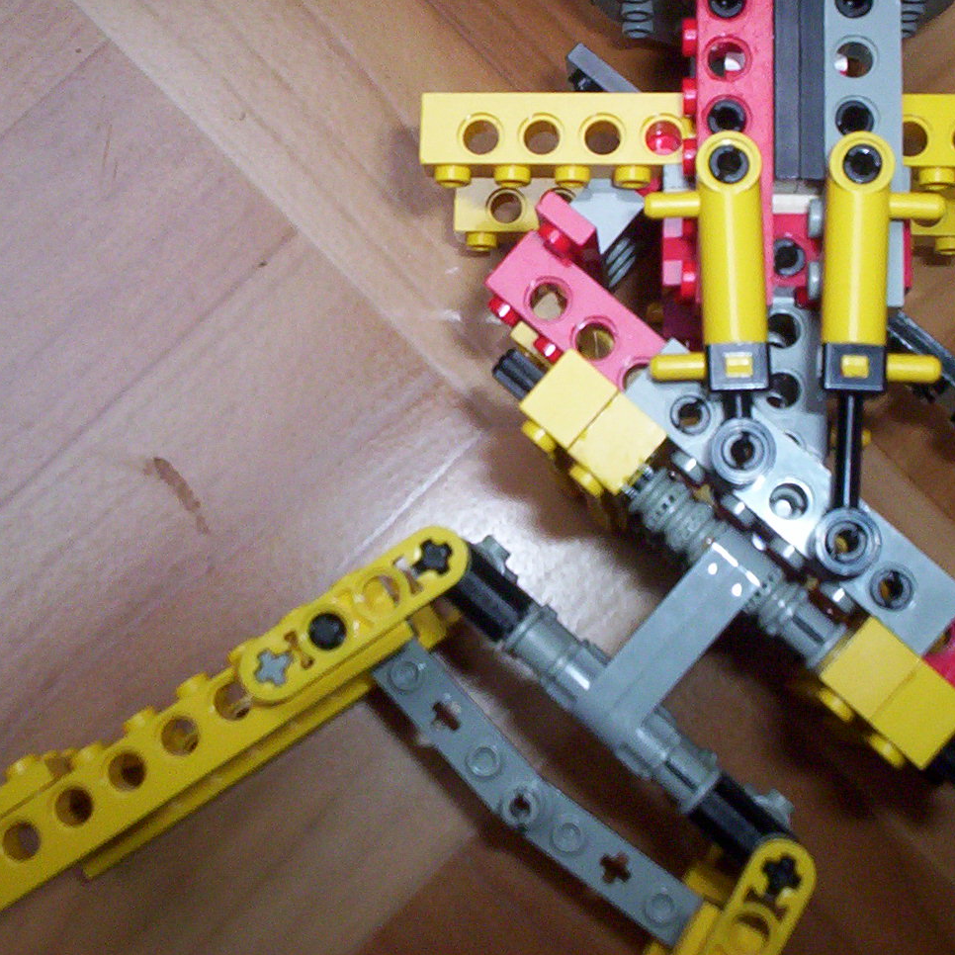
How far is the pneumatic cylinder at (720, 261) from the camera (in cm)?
21.6
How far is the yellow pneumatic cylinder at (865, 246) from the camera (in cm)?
21.5
